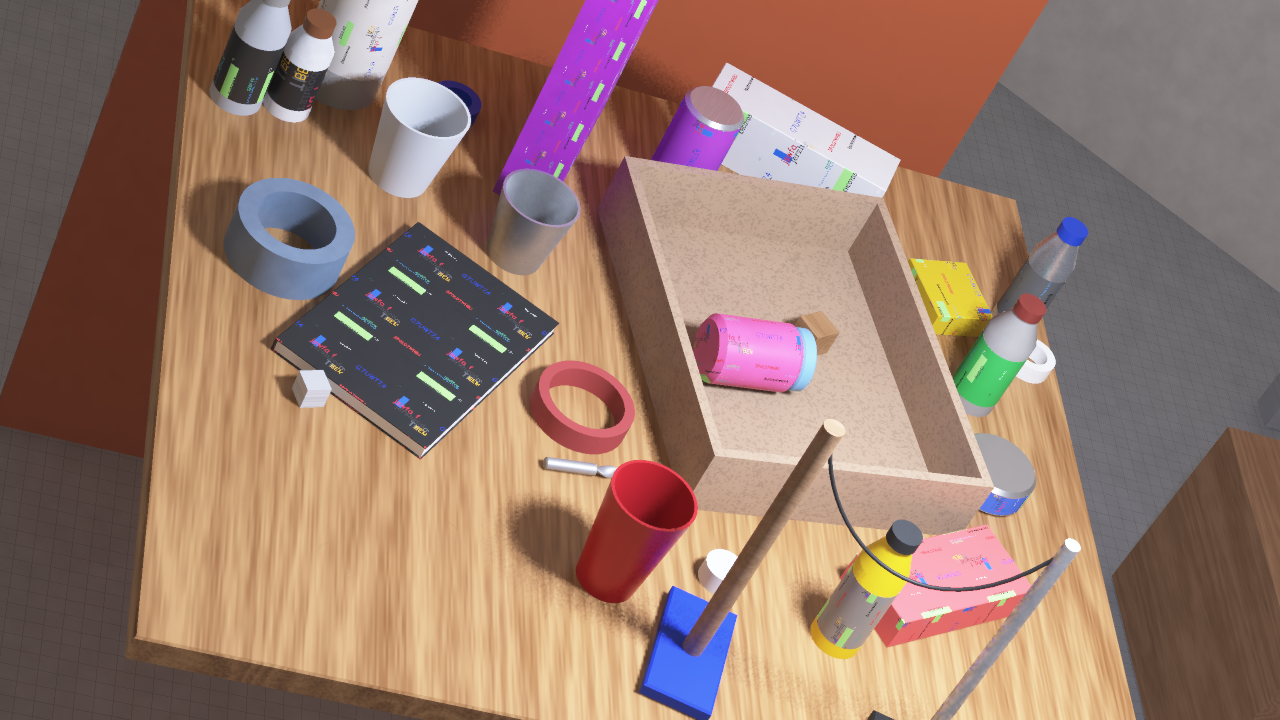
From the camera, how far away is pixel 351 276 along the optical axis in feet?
8.577

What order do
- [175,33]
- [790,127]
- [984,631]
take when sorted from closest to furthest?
1. [984,631]
2. [790,127]
3. [175,33]

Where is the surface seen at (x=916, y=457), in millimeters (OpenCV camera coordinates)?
(274, 97, 2773)

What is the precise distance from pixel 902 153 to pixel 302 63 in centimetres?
93.8

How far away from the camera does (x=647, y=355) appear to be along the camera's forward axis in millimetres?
2702

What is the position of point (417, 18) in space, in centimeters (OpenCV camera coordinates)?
(-25.5, -39.1, 320.4)

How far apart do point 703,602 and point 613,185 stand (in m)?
0.518

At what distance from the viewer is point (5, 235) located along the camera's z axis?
3.870 metres

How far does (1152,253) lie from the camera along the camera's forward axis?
496.4cm

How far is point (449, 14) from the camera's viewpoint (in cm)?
320.2

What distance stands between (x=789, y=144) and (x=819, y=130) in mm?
44

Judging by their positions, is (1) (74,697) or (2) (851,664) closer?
(2) (851,664)

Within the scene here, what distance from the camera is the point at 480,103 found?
9.406ft

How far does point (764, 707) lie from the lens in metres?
2.456

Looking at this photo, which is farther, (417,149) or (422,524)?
(417,149)

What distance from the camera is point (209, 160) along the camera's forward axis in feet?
8.763

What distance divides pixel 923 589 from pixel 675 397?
0.293 meters
